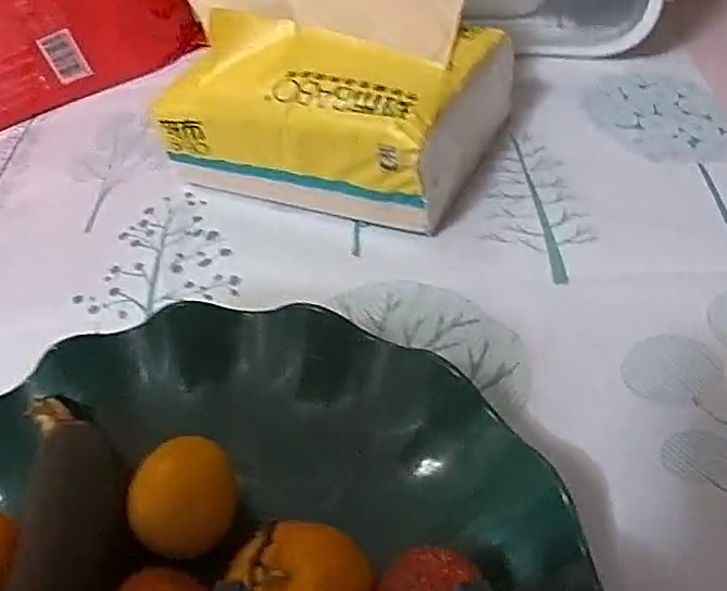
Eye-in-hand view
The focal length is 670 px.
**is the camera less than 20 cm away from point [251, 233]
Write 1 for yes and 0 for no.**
0

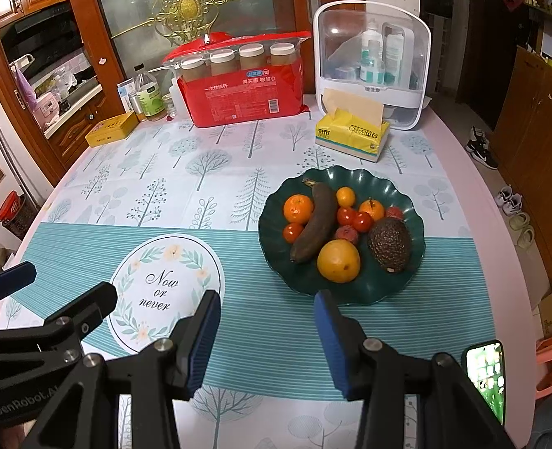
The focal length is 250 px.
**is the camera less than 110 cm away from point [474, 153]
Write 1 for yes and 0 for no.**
0

